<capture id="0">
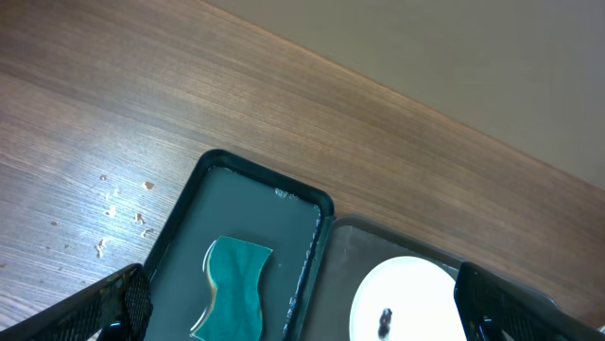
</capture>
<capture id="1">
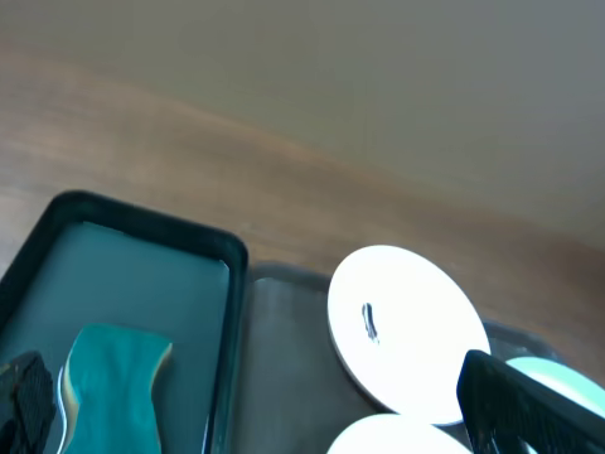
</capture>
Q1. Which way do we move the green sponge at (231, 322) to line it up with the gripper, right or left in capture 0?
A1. Right.

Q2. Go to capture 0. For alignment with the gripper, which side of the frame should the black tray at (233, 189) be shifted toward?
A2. Right.

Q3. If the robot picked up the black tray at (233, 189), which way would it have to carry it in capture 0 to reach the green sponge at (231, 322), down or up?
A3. Down.

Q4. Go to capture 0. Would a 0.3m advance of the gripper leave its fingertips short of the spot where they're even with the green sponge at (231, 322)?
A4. No.

